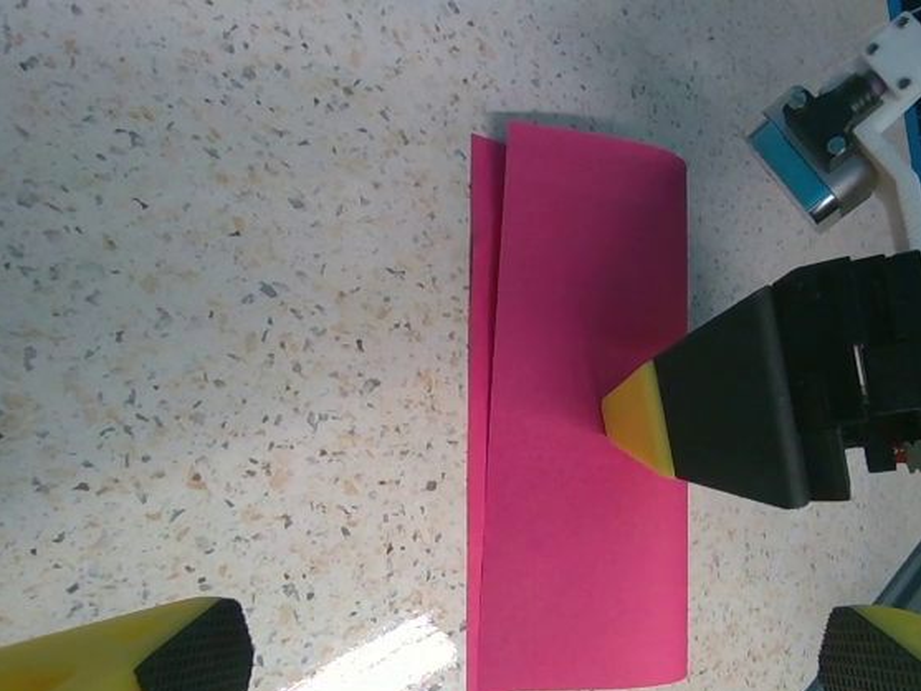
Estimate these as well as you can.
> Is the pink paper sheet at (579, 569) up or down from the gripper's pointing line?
down
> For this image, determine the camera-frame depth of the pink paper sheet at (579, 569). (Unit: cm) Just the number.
23.2
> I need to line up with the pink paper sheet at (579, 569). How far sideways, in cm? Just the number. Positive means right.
1.6
